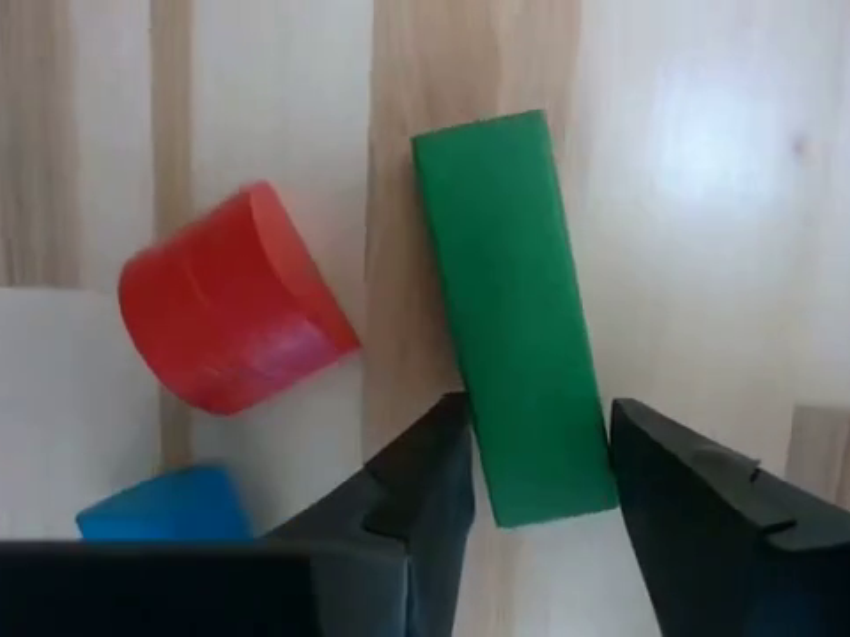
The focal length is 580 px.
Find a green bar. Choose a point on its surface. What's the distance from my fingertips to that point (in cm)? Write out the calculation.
Where the fingertips would meet: at (543, 419), depth ≈ 10.9 cm
Green bar: at (507, 310), depth ≈ 10.2 cm
Forward = object depth - fingertip depth = 10.2 - 10.9 = -0.7 cm
Right of the fingertips ≈ -0.7 cm
Down from the fingertips ≈ -2.1 cm
Straight-line distance = √(forward² + right² + down²) = √((-0.7)² + (-0.7)² + (-2.1)²) = 2.3 cm
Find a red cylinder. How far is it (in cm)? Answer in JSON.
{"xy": [232, 296], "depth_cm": 10.0}
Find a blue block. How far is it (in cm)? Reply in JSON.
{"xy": [162, 505], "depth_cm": 10.9}
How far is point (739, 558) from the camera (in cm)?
6.0
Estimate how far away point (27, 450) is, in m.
0.126
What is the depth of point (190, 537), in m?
0.107
